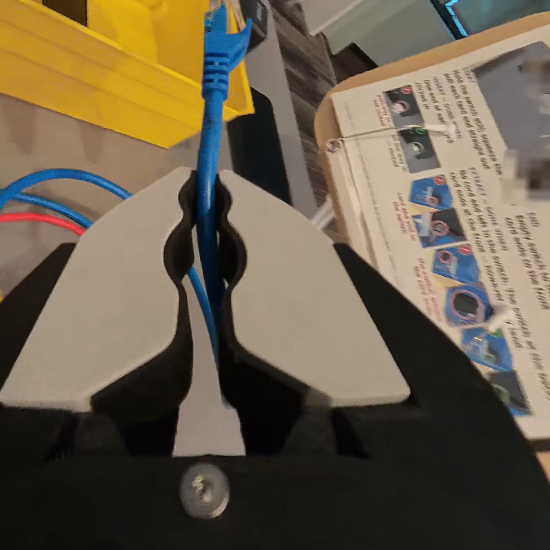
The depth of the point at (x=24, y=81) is 25.0 centimetres.
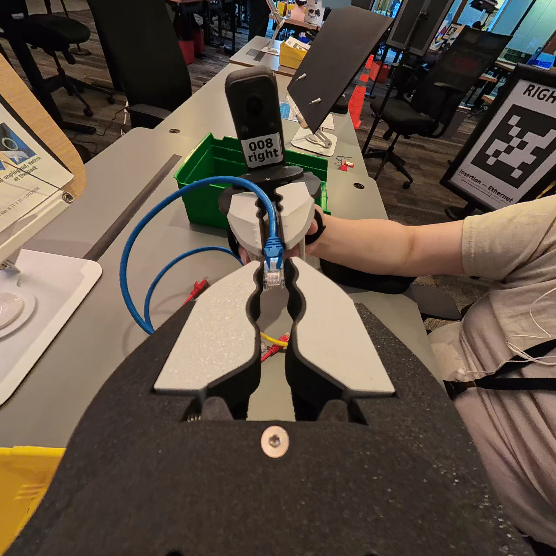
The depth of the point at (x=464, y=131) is 381.4 centimetres.
